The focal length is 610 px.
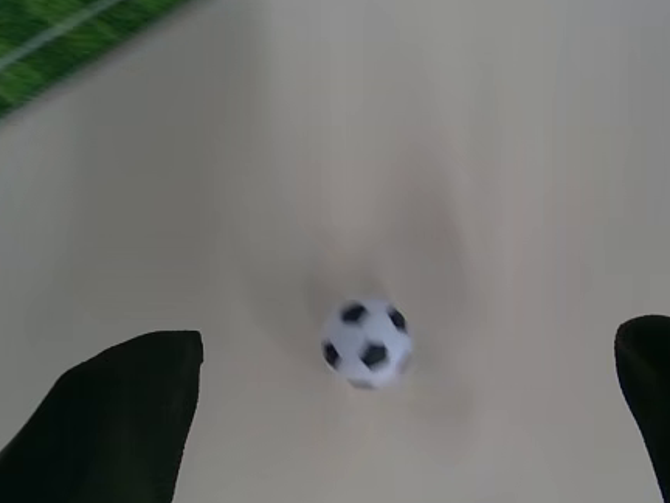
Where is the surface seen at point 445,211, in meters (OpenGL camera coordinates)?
(0.032, 0.011, -0.178)

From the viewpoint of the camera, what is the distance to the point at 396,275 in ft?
0.547

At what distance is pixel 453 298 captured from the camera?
6.46 inches

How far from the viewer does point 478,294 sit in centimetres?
16.5

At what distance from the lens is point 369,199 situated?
17.9cm

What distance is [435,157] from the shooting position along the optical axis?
0.187 meters

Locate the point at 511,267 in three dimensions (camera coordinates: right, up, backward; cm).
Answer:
(5.0, -0.5, -17.0)

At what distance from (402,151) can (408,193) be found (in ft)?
0.049

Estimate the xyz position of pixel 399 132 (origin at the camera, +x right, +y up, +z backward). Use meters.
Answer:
(0.020, 0.036, -0.190)

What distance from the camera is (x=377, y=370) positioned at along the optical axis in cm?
14.8

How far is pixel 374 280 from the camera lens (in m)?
0.165

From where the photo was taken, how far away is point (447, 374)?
0.152 meters

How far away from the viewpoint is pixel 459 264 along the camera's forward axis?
17.0cm

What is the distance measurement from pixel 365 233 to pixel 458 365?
0.148 feet
